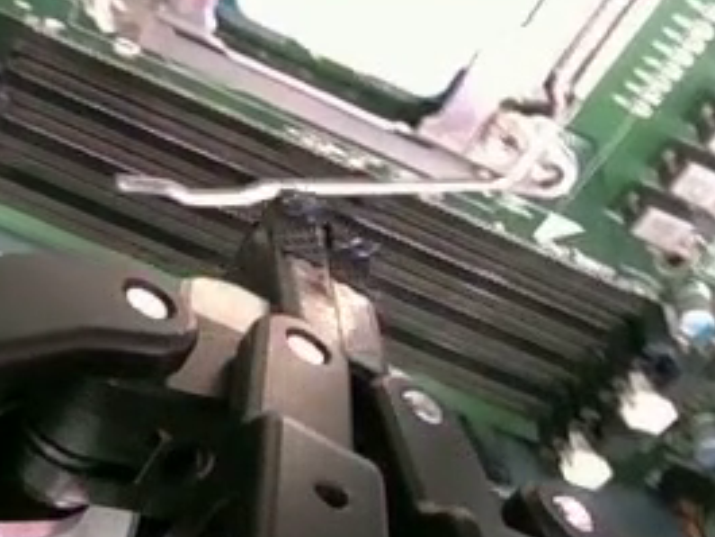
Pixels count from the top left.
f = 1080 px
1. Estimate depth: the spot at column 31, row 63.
0.19 m.
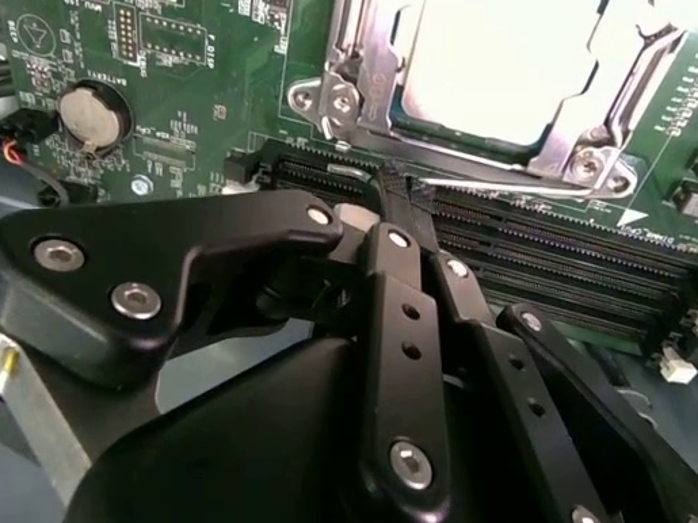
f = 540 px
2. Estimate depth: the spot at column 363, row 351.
0.08 m.
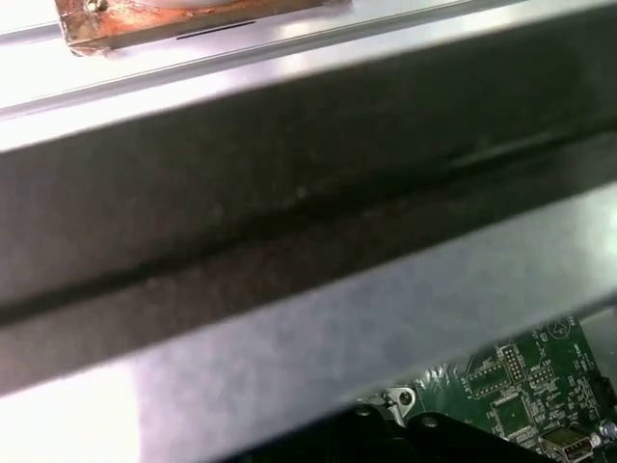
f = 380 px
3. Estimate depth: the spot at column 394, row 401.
0.17 m.
